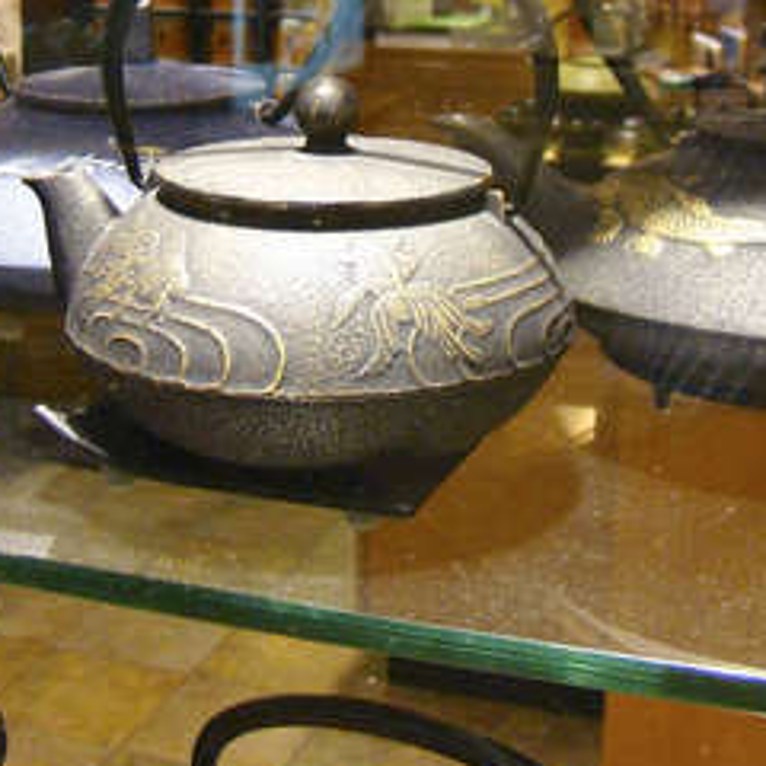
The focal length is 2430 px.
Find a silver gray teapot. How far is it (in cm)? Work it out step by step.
Pixel: (311, 260)
Endpoints: (43, 209), (566, 317)
Span in the image = √((566 − 43)² + (317 − 209)²) = 534 px
Physical span ≈ 16.4 cm
Distance = focal length × physical span / span in the image = 2430 × 16.4 / 534 = 74.6 cm
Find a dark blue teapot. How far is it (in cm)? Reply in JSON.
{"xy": [59, 106], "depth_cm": 93.0}
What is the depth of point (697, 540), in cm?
76.2
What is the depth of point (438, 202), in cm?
75.7
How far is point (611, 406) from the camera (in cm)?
85.8
